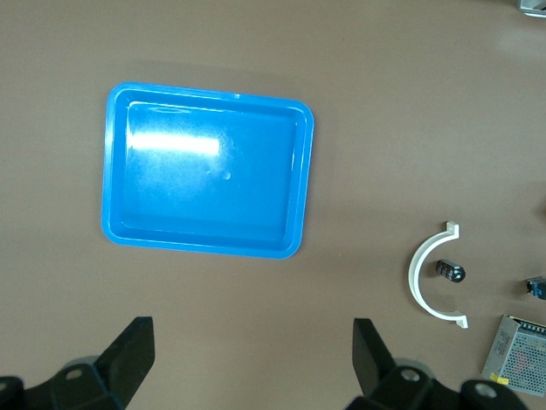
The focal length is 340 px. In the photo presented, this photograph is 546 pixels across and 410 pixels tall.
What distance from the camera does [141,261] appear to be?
593mm

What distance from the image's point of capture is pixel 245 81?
1.879 ft

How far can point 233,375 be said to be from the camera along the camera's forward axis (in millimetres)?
625

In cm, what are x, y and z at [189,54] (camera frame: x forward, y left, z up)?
(56.3, 13.9, 25.0)

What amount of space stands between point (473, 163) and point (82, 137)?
27.03 inches

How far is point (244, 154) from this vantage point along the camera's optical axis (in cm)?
58.4

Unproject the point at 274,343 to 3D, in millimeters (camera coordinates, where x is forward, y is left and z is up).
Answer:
(623, -3, -258)

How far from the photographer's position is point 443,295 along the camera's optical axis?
63.3 centimetres

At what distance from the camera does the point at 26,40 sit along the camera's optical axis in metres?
0.55

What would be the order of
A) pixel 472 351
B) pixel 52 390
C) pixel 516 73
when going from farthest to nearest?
pixel 472 351
pixel 516 73
pixel 52 390

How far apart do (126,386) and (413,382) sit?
0.328 feet

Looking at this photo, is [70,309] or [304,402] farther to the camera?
[304,402]

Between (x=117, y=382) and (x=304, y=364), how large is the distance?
57.7 centimetres

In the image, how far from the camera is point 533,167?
0.62m

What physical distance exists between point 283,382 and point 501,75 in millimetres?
684

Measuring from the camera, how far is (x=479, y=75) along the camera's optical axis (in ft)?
1.95

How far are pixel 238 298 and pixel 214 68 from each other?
0.40 metres

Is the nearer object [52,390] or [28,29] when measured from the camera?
[52,390]

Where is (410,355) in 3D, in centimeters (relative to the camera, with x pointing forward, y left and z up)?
(64.2, -26.4, -28.9)

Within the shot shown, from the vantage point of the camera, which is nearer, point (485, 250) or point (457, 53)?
point (457, 53)

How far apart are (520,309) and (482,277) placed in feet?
0.34

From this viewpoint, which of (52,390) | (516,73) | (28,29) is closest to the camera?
(52,390)

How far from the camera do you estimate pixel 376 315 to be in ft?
2.06
